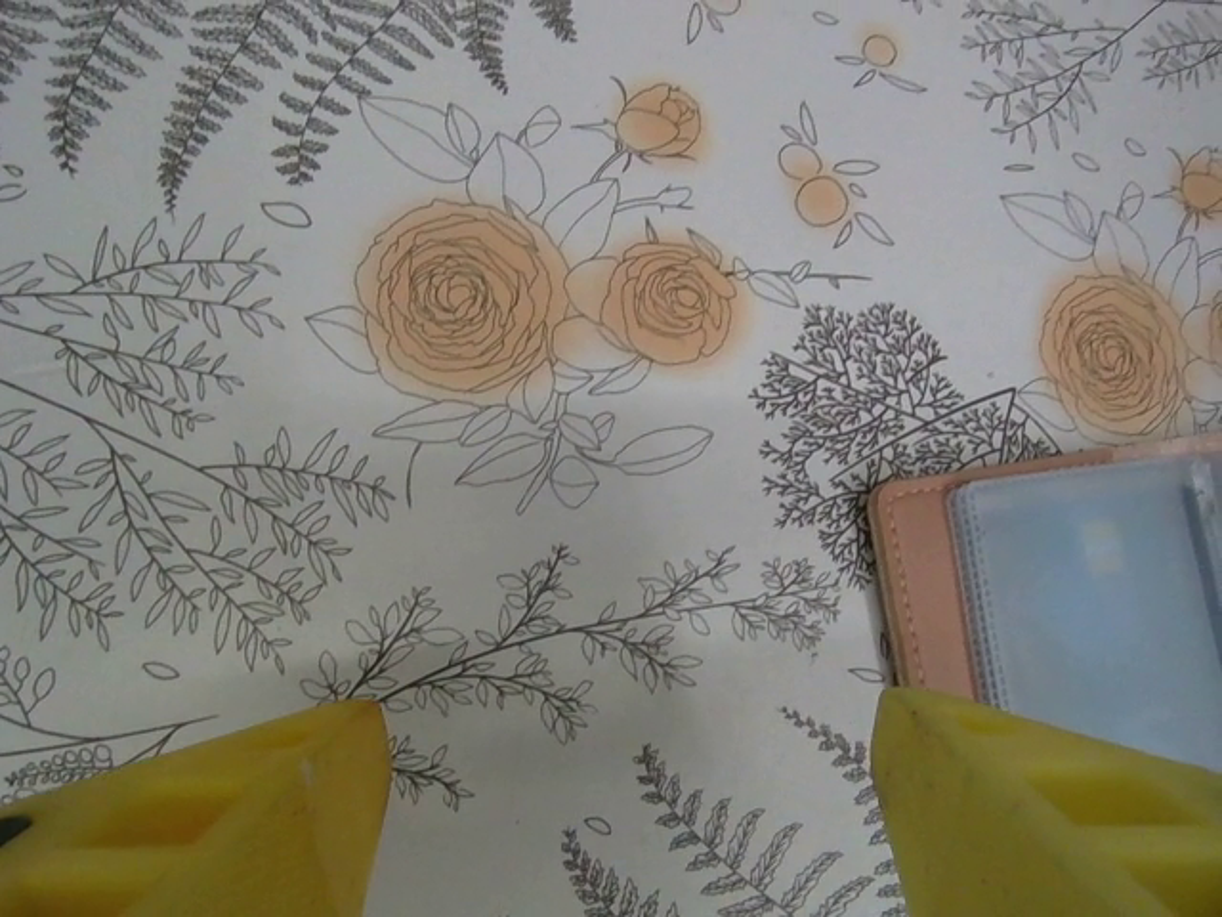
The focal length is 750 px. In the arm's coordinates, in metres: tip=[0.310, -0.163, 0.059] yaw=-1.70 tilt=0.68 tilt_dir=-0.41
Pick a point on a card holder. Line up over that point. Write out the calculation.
Card holder: pixel (1089, 593)
Spot straight below the gripper: (578, 693)
Offset right in the picture ~ 0.102 m
Offset up in the picture ~ 0.016 m
Picture right, in the arm's axes = (cos(yaw), sin(yaw)) = (cos(-1.70), sin(-1.70)) = (-0.129, -0.992)
Picture up, in the arm's axes = (-sin(yaw), cos(yaw)) = (0.992, -0.129)
Move = offset right * picture right + offset up * picture up = 0.102 * (-0.129, -0.992) + 0.016 * (0.992, -0.129) = (0.003, -0.103) m
Goal = tip + move = (0.310, -0.163) + (0.003, -0.103) = (0.313, -0.266) m
Distance to move = sqrt(0.003**2 + (-0.103)**2) = 0.103 m
Lined up to begin with (within 0.02 m)? 0.103 >= 0.02, so no
